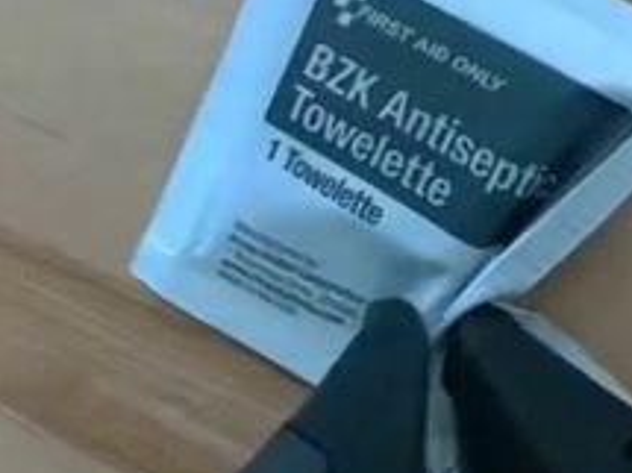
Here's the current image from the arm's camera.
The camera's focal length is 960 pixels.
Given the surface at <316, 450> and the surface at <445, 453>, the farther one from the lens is the surface at <445, 453>.
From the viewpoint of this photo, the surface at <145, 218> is 4 inches away.
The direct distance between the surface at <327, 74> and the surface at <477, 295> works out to 1 inch.
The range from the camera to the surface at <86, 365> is 4 inches.
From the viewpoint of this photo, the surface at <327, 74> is 4 inches away.
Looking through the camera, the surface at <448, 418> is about 4 inches away.
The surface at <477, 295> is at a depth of 4 inches.
